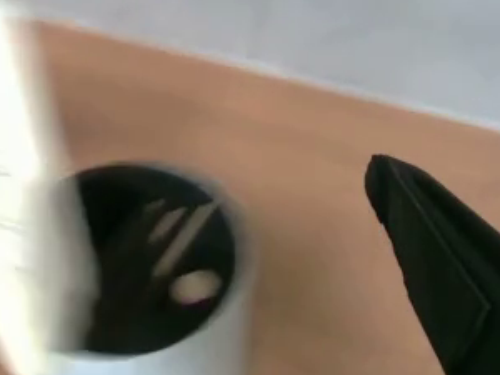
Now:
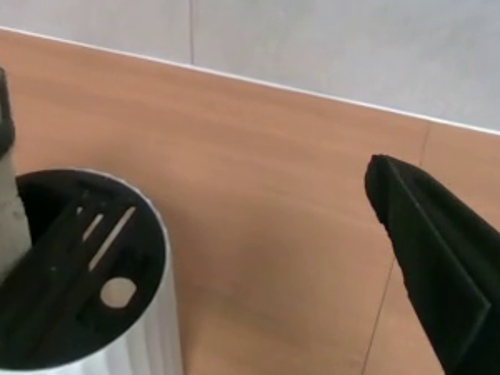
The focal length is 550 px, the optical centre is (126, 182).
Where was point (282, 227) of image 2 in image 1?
[345, 231]
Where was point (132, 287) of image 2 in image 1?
[209, 283]
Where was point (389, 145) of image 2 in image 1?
[458, 153]
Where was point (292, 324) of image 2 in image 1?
[354, 329]
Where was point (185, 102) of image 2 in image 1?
[246, 102]
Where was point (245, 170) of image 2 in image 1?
[307, 173]
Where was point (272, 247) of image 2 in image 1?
[334, 251]
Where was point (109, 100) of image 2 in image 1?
[169, 98]
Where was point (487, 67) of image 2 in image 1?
out of view
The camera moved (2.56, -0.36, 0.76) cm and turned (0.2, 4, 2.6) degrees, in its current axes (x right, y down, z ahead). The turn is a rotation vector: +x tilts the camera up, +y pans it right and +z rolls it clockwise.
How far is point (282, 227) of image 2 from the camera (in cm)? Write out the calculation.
In image 1: (345, 231)
Lens distortion: small
With the camera's turn undone = (345, 231) rotated by (-0.2, -4, -2.6) degrees = (304, 223)
Disparity in x = 304 - 282 = 22 px
Pixels from centre = 304 - 126 = 178 px
Depth = (focal length * move right - pixels from centre * move ahead) / disparity = (550 * 2.56 - 178 * 0.76) / 22 = (1408 - 135.28) / 22 = 1272.72 / 22 = 57.9 cm
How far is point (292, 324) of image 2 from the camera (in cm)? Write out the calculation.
In image 1: (354, 329)
Lens distortion: small
With the camera's turn undone = (354, 329) rotated by (-0.2, -4, -2.6) degrees = (317, 318)
Disparity in x = 317 - 292 = 25 px
Pixels from centre = 317 - 126 = 191 px
Depth = (focal length * move right - pixels from centre * move ahead) / disparity = (550 * 2.56 - 191 * 0.76) / 25 = (1408 - 145.16) / 25 = 1262.84 / 25 = 50.5 cm
